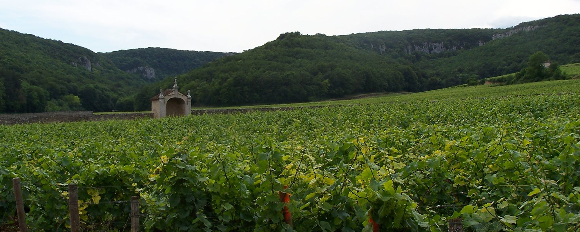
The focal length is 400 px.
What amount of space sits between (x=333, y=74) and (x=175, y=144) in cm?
5935

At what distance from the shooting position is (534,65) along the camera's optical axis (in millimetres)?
52156

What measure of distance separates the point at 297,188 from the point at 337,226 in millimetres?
472

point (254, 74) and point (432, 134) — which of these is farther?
point (254, 74)

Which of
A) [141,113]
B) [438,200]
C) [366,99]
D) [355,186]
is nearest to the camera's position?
[355,186]

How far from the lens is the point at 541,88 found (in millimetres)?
34562

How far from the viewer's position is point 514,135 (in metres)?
5.66

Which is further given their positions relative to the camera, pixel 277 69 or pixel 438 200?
pixel 277 69

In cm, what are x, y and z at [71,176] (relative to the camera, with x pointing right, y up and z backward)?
(-308, -86, -558)

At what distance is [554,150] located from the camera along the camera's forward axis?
5.15 m

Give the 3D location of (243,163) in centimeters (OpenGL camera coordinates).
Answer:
(-52, -53, -439)

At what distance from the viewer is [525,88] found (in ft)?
122

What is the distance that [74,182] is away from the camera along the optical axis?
5.02 metres

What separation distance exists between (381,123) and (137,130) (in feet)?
31.8

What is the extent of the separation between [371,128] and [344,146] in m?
6.43

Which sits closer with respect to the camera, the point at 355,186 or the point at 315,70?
the point at 355,186

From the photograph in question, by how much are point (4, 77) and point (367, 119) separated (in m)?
51.2

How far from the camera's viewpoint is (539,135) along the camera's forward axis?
19.0 feet

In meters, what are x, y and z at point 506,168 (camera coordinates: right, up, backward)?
(2.24, -0.54, -4.10)

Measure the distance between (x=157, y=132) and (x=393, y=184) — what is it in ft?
44.2

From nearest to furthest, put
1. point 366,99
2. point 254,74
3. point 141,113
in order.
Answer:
1. point 141,113
2. point 366,99
3. point 254,74

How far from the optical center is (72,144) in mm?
12438

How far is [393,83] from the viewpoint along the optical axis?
223 ft
